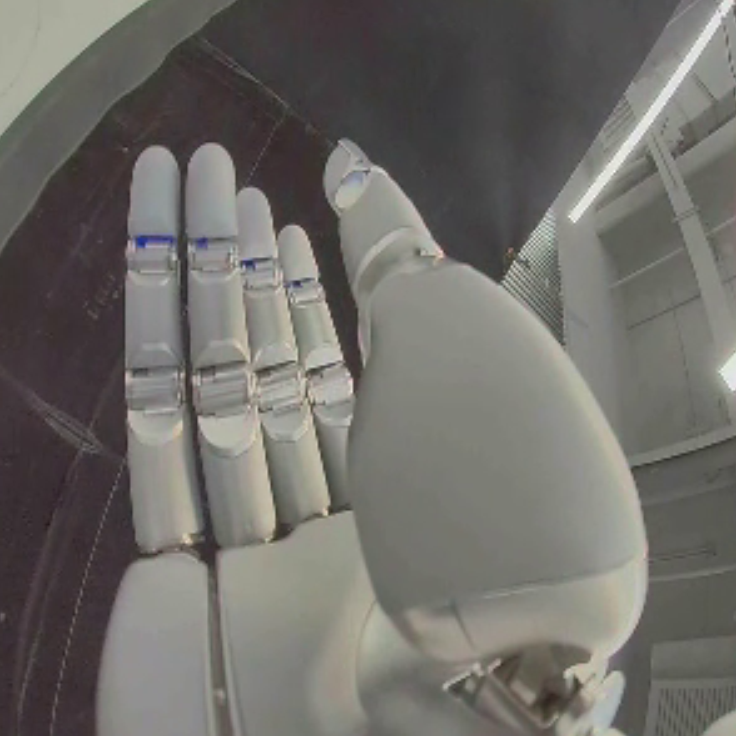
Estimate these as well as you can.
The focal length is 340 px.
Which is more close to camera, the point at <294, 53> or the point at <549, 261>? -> The point at <294, 53>, I think.
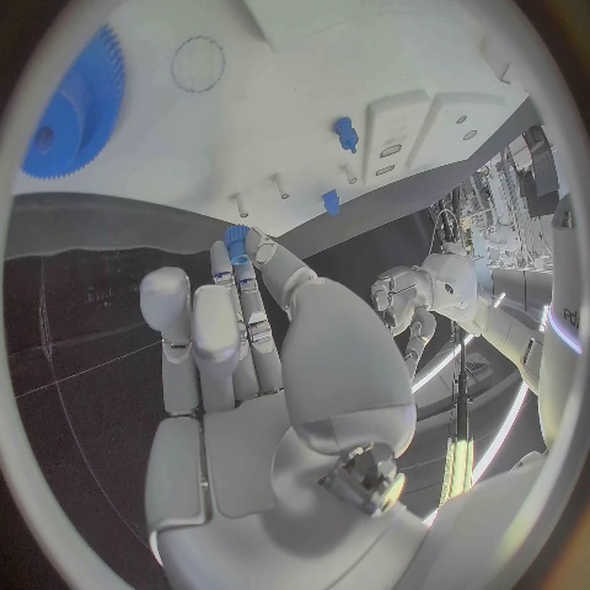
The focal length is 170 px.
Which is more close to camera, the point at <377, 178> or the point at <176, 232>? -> The point at <176, 232>, I think.
